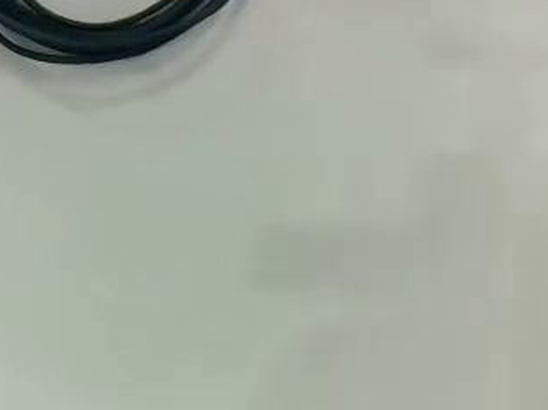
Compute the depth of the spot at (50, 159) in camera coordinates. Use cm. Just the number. 30.7
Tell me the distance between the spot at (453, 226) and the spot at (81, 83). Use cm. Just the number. 20.8
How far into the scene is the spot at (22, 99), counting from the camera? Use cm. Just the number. 30.6
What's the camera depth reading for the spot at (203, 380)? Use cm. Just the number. 31.5
